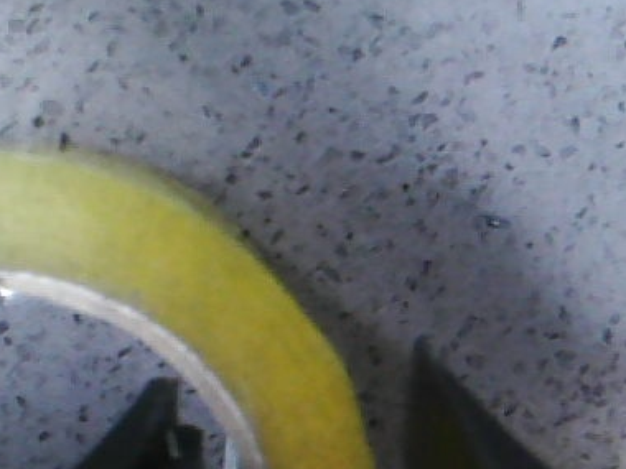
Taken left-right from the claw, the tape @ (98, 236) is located 27 millimetres left.
